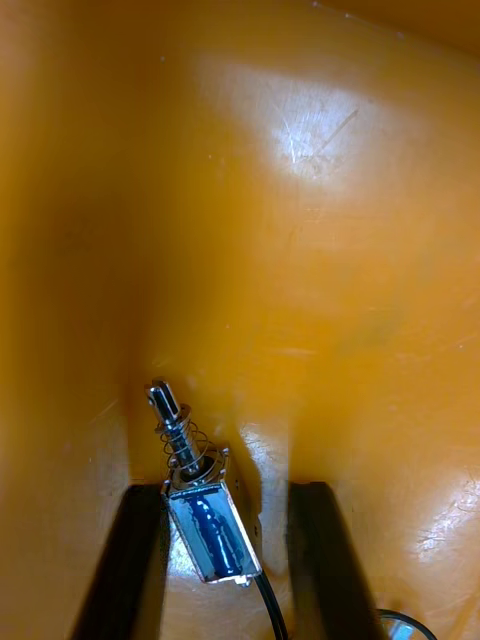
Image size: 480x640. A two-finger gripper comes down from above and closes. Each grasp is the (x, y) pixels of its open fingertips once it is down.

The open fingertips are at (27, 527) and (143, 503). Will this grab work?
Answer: No

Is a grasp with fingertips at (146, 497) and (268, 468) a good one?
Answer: Yes

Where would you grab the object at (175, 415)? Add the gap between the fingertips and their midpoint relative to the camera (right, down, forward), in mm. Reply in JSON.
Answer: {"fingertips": [[126, 493], [279, 451]], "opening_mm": 39, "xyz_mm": [-7, 40, 95]}

